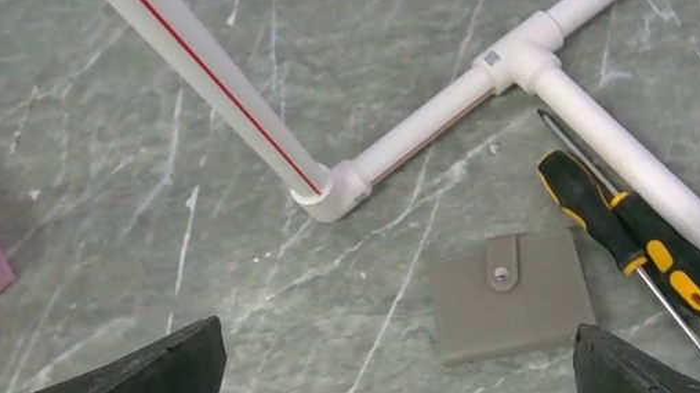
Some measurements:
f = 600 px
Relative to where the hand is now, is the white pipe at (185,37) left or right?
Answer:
Left.
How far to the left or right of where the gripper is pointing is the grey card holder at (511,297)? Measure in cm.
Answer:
6.9 cm right.
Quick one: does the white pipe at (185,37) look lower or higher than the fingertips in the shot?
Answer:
Higher.
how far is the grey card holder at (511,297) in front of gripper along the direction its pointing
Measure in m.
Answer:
0.165 m.
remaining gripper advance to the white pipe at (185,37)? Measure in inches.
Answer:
7.0 in.
